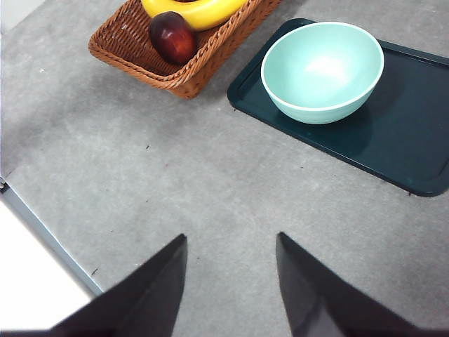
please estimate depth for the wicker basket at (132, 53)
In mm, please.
Around 480 millimeters

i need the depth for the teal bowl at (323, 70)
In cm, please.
Around 37.3 centimeters

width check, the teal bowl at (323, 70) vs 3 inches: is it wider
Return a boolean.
True

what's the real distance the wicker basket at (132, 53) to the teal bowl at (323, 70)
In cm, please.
Around 28.3 centimeters

